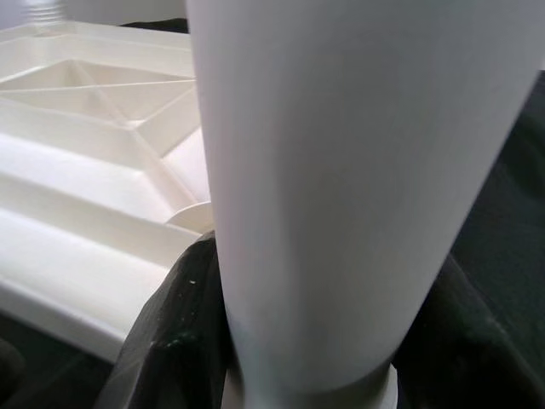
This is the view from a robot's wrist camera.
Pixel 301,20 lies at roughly 40 millimeters from the camera.
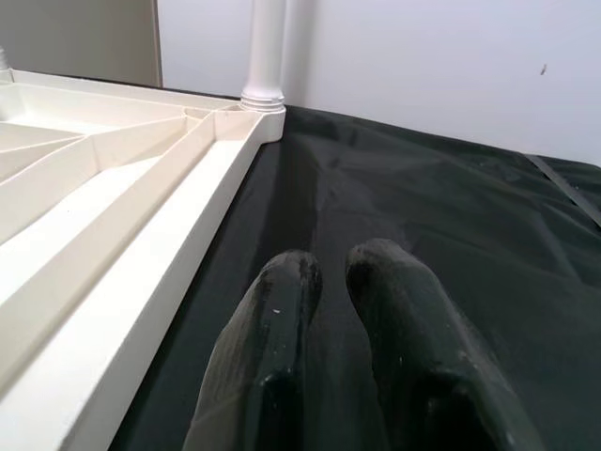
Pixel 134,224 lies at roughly 198 millimeters from the camera.
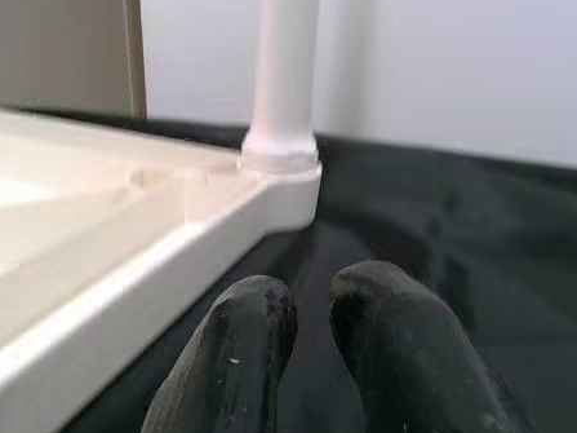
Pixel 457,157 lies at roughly 425 millimeters from the camera.
